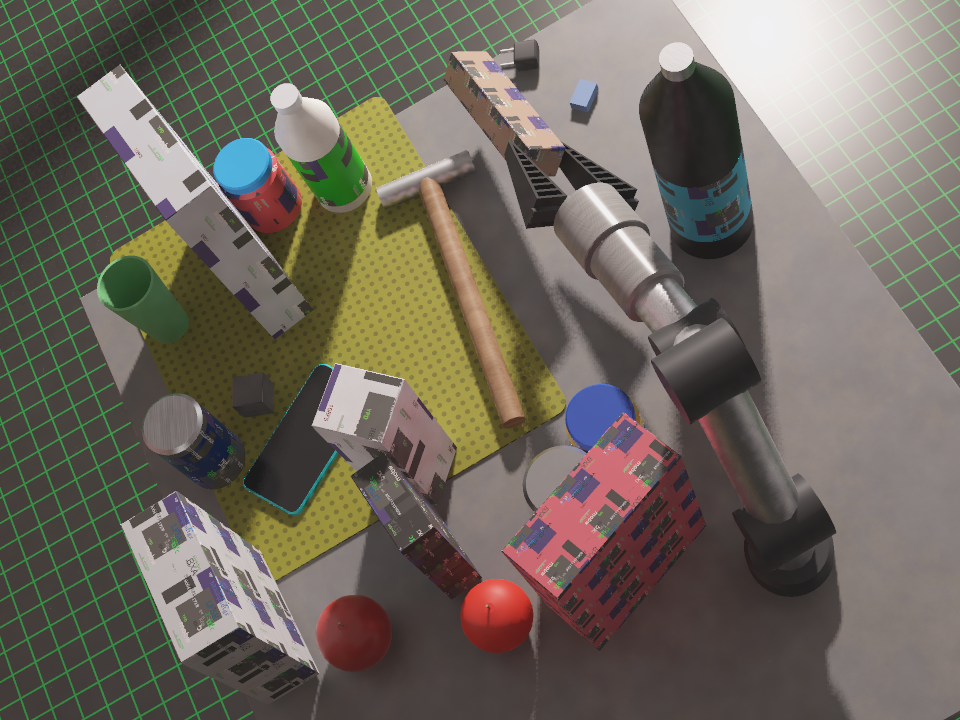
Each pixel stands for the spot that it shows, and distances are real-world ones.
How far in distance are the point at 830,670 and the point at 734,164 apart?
0.480 m

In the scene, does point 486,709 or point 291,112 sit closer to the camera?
point 486,709

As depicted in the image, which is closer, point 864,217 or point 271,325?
point 271,325

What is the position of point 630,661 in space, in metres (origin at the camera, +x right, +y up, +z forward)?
(0.143, -0.287, 1.427)

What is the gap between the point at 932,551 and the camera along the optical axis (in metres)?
1.398

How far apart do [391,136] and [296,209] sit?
0.139m

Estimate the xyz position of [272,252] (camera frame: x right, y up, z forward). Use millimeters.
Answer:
(-235, 122, 1697)

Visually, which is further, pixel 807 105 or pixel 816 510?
pixel 807 105

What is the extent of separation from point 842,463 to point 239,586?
1.926 ft

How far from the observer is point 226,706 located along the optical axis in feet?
7.103

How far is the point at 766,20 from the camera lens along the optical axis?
2387mm

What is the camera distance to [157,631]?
2236 mm

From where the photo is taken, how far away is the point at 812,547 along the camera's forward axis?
4.507 feet

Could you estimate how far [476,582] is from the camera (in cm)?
149.3

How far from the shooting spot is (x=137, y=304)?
1.578 metres

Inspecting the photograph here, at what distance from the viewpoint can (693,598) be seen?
1435 mm

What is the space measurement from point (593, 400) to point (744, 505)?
7.51 inches
